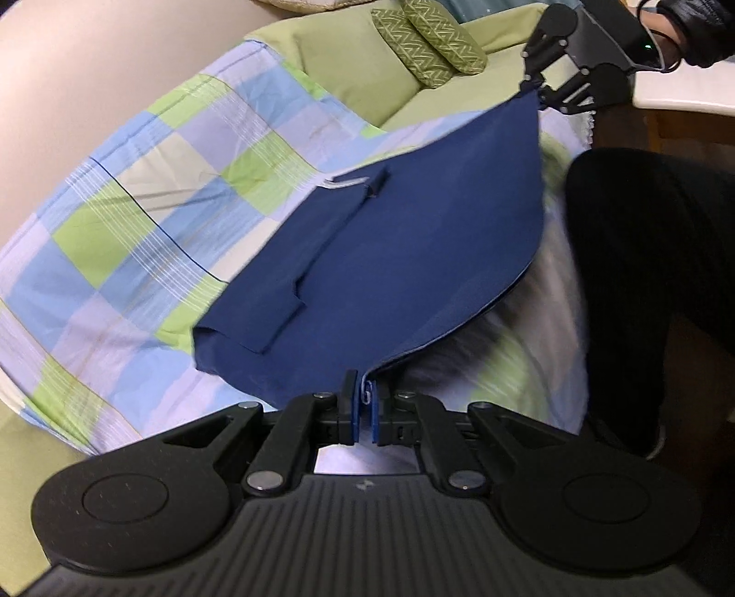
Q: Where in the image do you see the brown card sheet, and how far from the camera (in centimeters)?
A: There isn't a brown card sheet in this view.
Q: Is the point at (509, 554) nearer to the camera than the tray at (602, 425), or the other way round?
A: I can't tell, because I don't see any tray.
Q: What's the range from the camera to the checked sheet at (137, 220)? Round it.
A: 53 cm
